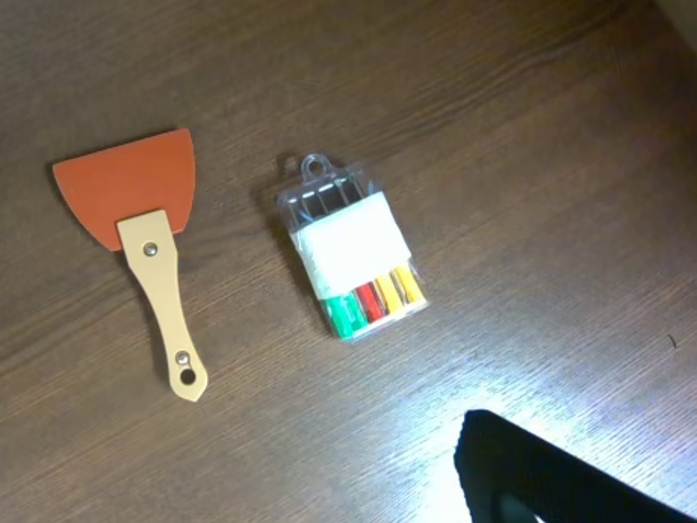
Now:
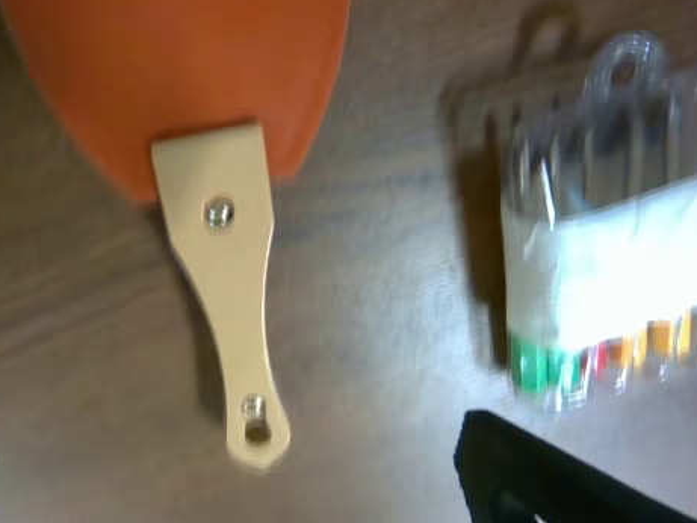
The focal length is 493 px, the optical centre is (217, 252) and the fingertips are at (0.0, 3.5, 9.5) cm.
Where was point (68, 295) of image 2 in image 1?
[81, 310]
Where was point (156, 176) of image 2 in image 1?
[120, 237]
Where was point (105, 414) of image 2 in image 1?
[101, 385]
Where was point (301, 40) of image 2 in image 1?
[176, 174]
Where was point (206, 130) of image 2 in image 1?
[140, 214]
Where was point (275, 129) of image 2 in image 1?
[171, 211]
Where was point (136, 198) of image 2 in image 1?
[112, 249]
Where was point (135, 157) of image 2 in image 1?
[110, 230]
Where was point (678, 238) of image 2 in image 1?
[361, 228]
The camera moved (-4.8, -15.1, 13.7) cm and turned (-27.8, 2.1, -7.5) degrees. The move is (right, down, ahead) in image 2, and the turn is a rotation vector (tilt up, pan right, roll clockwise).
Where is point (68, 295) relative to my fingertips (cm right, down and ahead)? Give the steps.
Match in image 1: (81, 310)
Lens distortion: small
Without the rotation = (81, 310) rotated by (27.8, -2.1, 7.5) degrees = (60, 40)
Parallax in y = 40 - 295 = -255 px
Pixels from centre = 40 - 252 = -212 px
Depth = (focal length · move down - pixels from centre · move ahead) / parallax = (493 · (-15.1) - (-212) · 13.7) / (-255) = (-7444.3 - (-2904.4)) / (-255) = -4539.9 / (-255) = 17.8 cm
Right of the camera = (x - centre x) · depth / focal length = (68 - 217) · 17.8 / 493 = -5.4 cm
Down from the camera = (y - centre y) · depth / focal length = (295 - 252) · 17.8 / 493 = 1.6 cm
From the fingertips = (right, down, depth) - fingertips = (-5.4, 1.6, 17.8) - (0.0, 3.5, 9.5) = (-5.4, -1.9, 8.3) cm
Would the fingertips close on that exact spot? no
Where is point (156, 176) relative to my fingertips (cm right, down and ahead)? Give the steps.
Match in image 1: (120, 237)
Lens distortion: small
Without the rotation = (120, 237) rotated by (27.8, -2.1, 7.5) degrees = (105, -45)
Parallax in y = -45 - 176 = -221 px
Pixels from centre = -45 - 252 = -297 px
Depth = (focal length · move down - pixels from centre · move ahead) / parallax = (493 · (-15.1) - (-297) · 13.7) / (-221) = (-7444.3 - (-4068.9)) / (-221) = -3375.4 / (-221) = 15.3 cm
Right of the camera = (x - centre x) · depth / focal length = (156 - 217) · 15.3 / 493 = -1.9 cm
Down from the camera = (y - centre y) · depth / focal length = (176 - 252) · 15.3 / 493 = -2.4 cm
From the fingertips = (right, down, depth) - fingertips = (-1.9, -2.4, 15.3) - (0.0, 3.5, 9.5) = (-1.9, -5.9, 5.8) cm
Would the fingertips close on that exact spot? no
